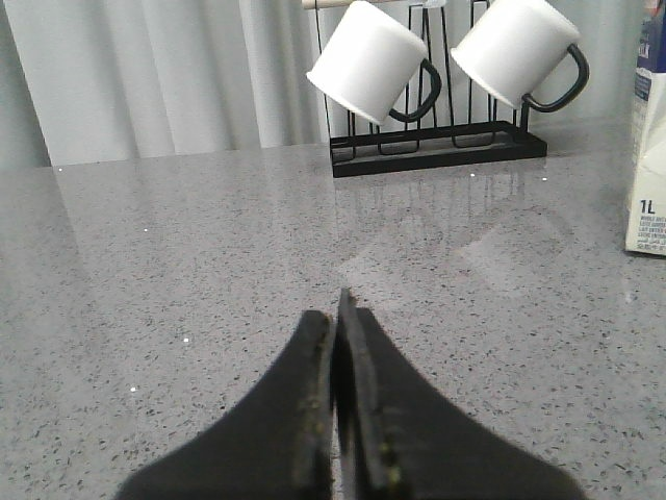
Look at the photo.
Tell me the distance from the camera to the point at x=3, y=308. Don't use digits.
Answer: Thirty-five centimetres.
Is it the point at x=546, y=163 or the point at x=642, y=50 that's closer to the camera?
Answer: The point at x=642, y=50.
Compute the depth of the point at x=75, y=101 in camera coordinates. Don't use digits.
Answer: Sixty-eight centimetres.
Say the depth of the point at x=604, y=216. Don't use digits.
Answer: Thirty-nine centimetres.
